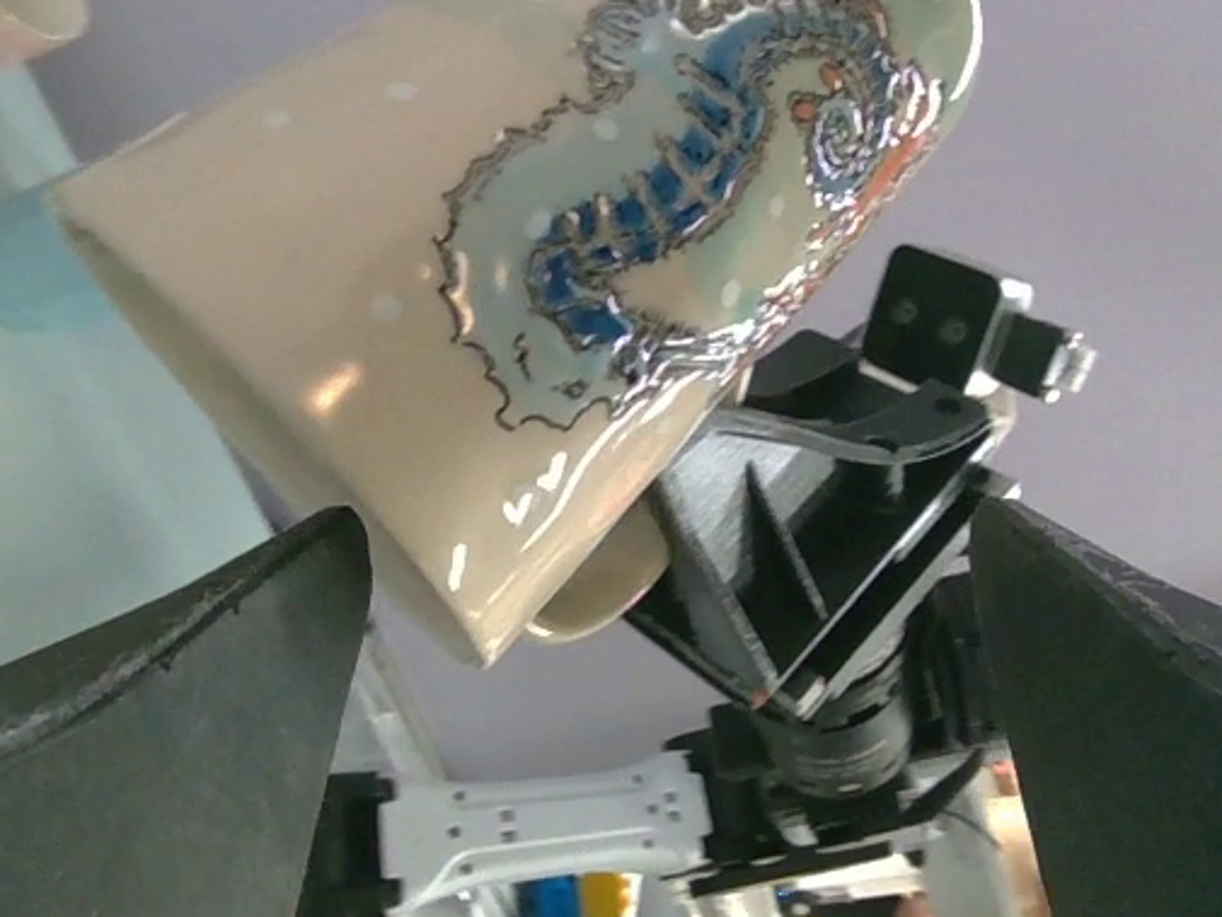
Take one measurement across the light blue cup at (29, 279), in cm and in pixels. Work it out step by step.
True span ~ 6.8 cm
Edge pixels: (0, 208), (51, 331)
Span in the image = sqrt((51 - 0)**2 + (331 - 208)**2) = 133 px
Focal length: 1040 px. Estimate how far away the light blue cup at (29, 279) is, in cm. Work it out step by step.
Depth = focal length * true span / span in the image = 1040 * 6.8 / 133 = 53.2 cm
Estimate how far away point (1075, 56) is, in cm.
64.6
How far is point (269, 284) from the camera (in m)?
0.121
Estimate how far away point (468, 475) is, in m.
0.131
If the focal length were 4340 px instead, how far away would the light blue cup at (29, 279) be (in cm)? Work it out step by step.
Depth = focal length * true span / span in the image = 4340 * 6.8 / 133 = 221.9 cm
